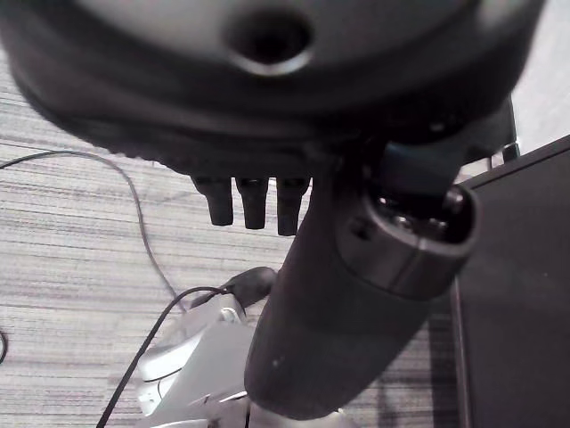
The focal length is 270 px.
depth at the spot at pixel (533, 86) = 32.7 inches.
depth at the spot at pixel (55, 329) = 21.5 inches.
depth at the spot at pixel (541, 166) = 12.9 inches.
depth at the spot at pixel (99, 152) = 24.6 inches.
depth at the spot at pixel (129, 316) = 22.8 inches.
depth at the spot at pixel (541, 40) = 32.1 inches.
